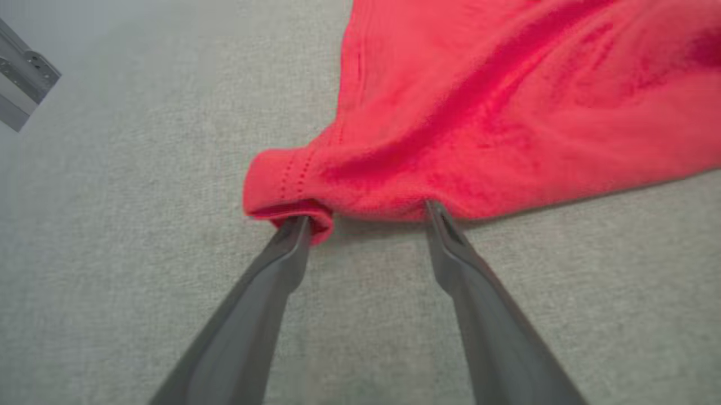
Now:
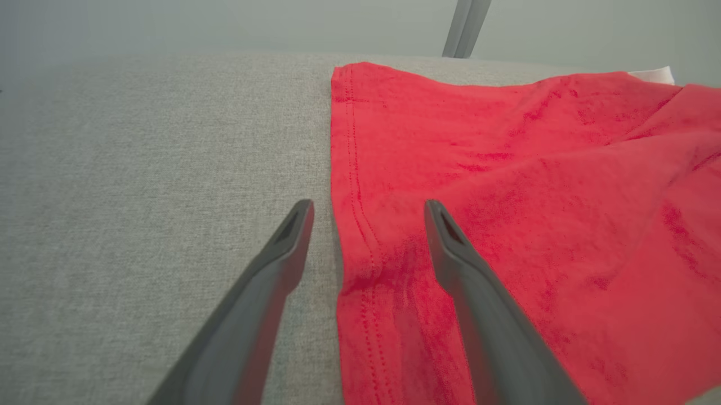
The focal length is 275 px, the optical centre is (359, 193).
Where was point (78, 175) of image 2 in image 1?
[191, 68]
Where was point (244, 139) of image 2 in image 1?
[318, 25]
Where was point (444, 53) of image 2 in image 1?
out of view
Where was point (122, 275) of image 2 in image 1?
[255, 117]
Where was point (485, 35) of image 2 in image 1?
out of view
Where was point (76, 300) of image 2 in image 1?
[224, 135]
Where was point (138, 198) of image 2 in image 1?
[247, 73]
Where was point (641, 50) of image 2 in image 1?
out of view
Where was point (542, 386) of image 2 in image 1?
on the gripper
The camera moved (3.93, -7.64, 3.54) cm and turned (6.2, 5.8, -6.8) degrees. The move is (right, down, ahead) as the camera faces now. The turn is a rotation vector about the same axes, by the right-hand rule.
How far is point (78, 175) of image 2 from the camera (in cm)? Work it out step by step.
Same point in image 1: (191, 68)
Lens distortion: too large to triangulate
Estimated depth ≈ 16.3 cm
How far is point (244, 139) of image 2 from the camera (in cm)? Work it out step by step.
Same point in image 1: (318, 25)
Lens distortion: small
Without the rotation = (318, 25) rotated by (-6.2, -5.8, 6.8) degrees = (310, 56)
Shift in y = 56 - 139 = -83 px
Pixels from centre = 56 - 193 = -137 px
Depth = (focal length × move down - pixels from centre × move ahead) / shift = (275 × (-7.64) - (-137) × 3.54) / (-83) = (-2101 - (-484.98)) / (-83) = -1616.02 / (-83) = 19.5 cm
